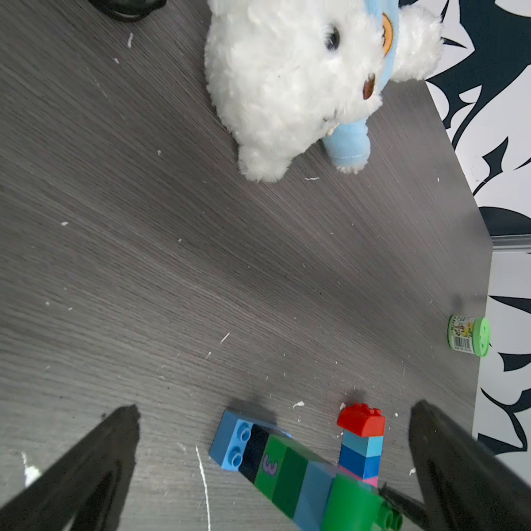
### How much more must the gripper move forward for its fingers to be level with the blue brick at <365, 445>?
~133 mm

### distance from fingertips to the teddy bear?
~174 mm

### Does the end effector need a leftward or rightward shift to align with the blue brick at <365, 445>?
right

### State the up/down offset of the blue brick at <365, 445> from the gripper's pointing line in the gripper frame.
down 222 mm

